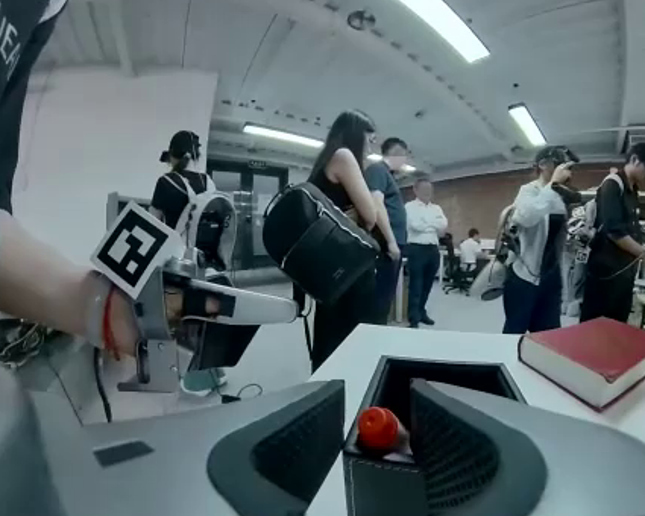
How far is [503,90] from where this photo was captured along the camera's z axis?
72.81 inches

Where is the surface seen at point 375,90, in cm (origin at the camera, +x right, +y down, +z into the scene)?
(57.0, -212.6, 248.5)

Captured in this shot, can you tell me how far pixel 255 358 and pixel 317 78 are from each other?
3037 mm

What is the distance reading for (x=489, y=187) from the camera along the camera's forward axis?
12.193 ft

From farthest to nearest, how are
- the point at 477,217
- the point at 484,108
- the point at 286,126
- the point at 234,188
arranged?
the point at 234,188
the point at 477,217
the point at 286,126
the point at 484,108

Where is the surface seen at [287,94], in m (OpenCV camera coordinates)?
(-0.540, -2.131, 2.735)

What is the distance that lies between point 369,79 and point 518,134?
266.3cm

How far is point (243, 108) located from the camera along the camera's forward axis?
10.049ft

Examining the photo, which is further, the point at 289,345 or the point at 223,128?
the point at 223,128

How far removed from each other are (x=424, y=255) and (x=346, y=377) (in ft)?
6.98

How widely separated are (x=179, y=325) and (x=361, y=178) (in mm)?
806

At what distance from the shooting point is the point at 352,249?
2.416 ft

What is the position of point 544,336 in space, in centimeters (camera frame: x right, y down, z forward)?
(36.3, 13.2, 25.7)

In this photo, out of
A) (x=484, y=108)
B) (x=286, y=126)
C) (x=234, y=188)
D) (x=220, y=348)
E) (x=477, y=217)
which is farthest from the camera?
(x=234, y=188)

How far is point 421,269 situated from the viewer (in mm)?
2193

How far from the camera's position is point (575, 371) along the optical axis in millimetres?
163

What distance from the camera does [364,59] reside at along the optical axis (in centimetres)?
196.9

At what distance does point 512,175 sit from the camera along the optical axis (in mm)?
3321

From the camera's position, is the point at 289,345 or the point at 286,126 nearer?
the point at 289,345

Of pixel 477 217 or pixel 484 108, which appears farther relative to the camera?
pixel 477 217

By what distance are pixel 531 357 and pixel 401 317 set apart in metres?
2.31

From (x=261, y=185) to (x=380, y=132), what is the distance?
2704 millimetres

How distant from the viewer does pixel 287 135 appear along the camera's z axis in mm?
3052
